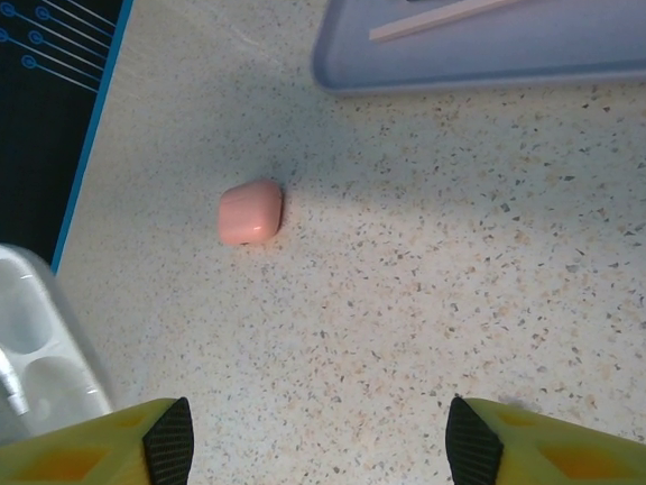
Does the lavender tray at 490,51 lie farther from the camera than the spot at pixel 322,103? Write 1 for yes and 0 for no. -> 0
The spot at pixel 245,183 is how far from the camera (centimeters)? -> 32.2cm.
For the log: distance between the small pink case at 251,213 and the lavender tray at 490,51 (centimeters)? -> 17.2cm.
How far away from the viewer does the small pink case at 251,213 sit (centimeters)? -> 30.1cm.
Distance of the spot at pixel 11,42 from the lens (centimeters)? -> 61.4cm.
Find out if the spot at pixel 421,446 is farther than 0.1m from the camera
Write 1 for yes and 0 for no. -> 1
